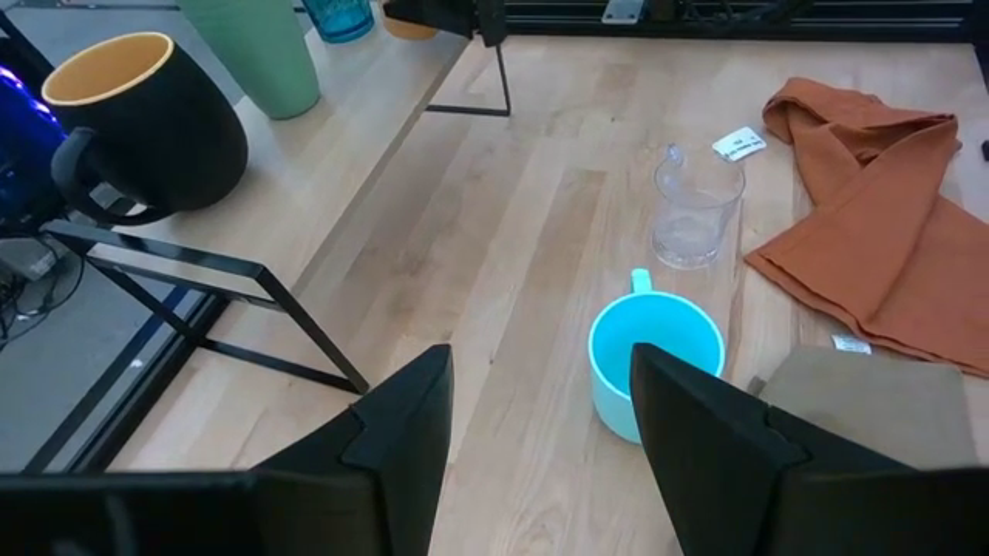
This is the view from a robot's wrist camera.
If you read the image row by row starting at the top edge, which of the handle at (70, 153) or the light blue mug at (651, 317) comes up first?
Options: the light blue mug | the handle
the handle
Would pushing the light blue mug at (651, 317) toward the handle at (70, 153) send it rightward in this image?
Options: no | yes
no
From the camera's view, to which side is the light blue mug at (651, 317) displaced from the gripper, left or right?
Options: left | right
right
